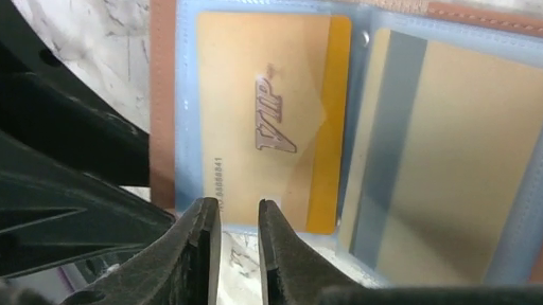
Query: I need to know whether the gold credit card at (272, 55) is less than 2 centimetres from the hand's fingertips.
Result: no
